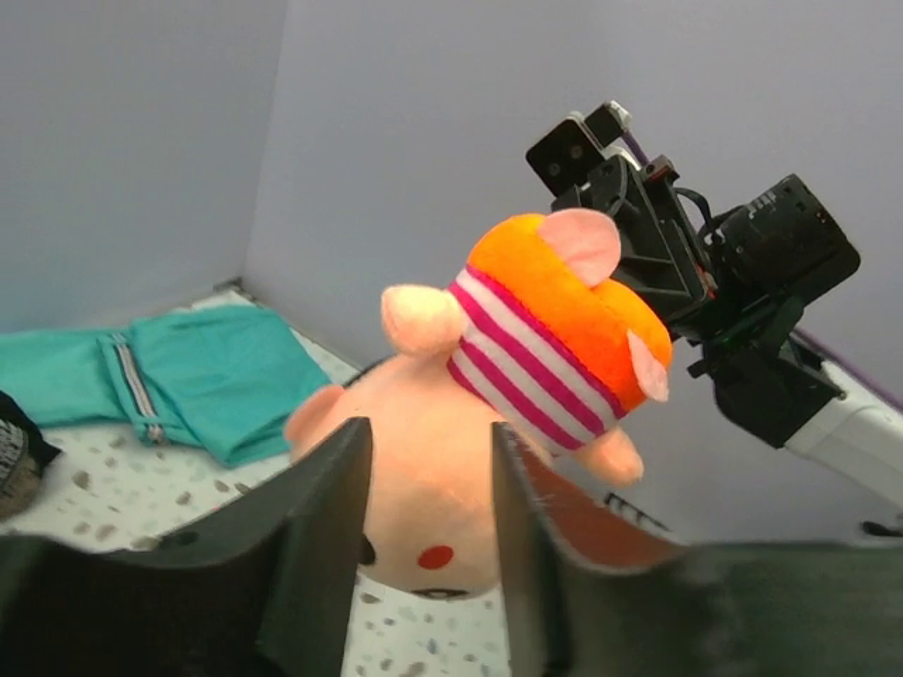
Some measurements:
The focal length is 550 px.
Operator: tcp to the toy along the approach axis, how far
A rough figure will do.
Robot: 4 cm
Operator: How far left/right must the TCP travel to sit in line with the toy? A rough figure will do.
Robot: Right by 3 cm
